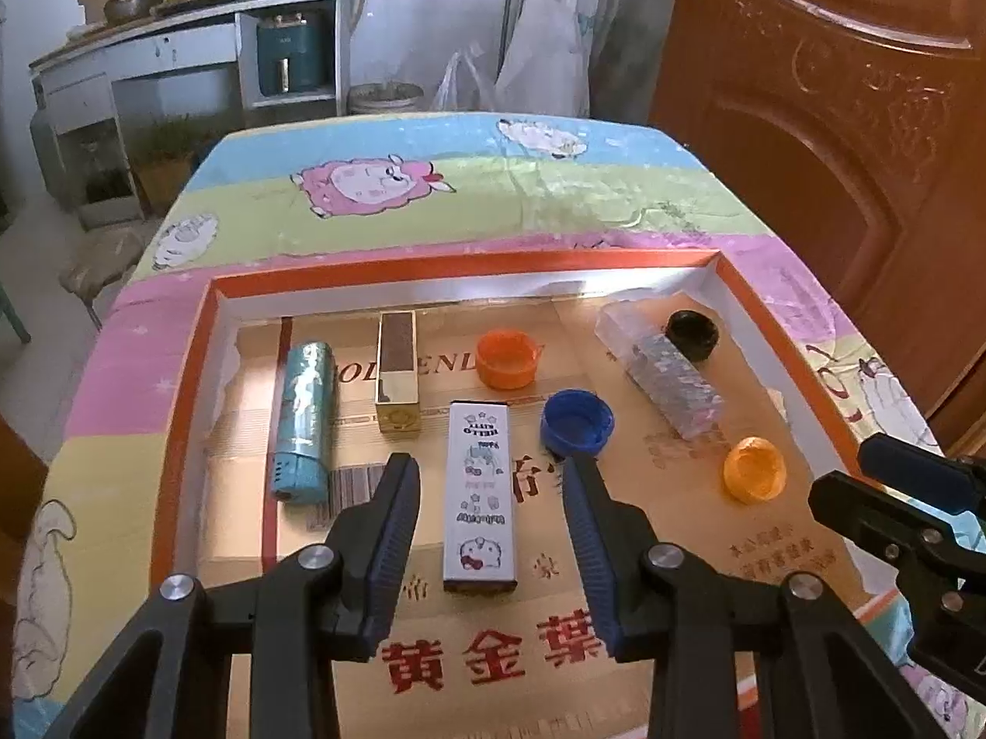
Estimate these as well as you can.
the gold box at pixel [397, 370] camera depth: 19.7 cm
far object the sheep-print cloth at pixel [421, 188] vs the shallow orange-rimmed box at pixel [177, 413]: The sheep-print cloth
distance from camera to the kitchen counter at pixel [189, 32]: 99.5 cm
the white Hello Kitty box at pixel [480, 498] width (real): 2.4 cm
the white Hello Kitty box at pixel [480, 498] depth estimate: 16.4 cm
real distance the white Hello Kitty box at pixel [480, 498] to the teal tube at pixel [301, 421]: 7.8 cm
